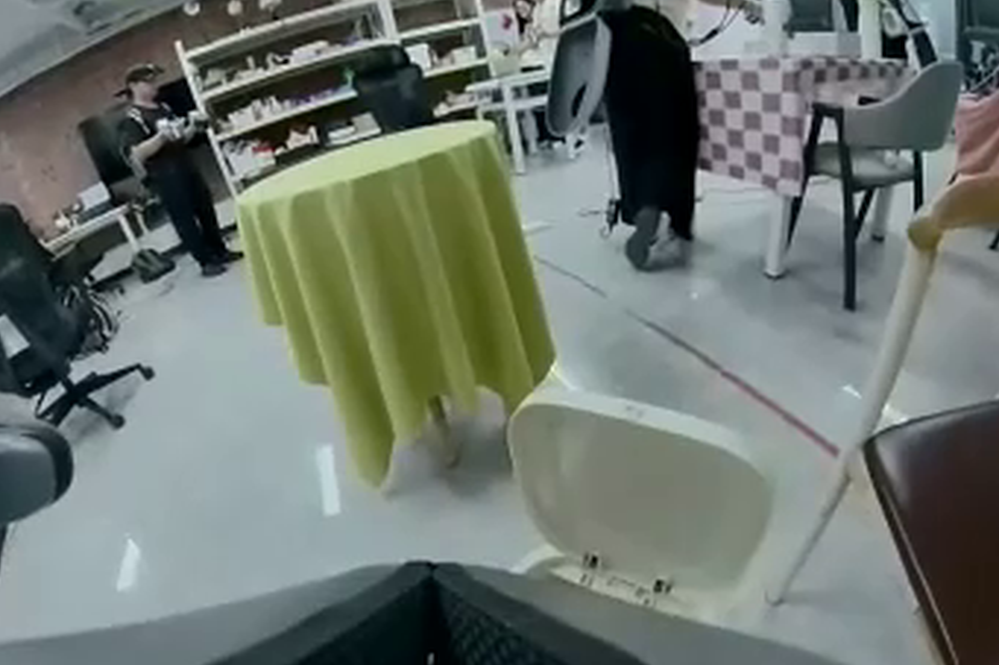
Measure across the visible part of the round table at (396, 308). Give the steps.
Physical size ≈ 55.0 cm
Endpoints: (286, 340), (534, 269)
Size in the image = sqrt((534 - 286)^2 + (340 - 269)^2) = 258 px
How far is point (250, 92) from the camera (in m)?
3.831
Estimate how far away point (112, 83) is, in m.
3.407
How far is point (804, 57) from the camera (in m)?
0.980
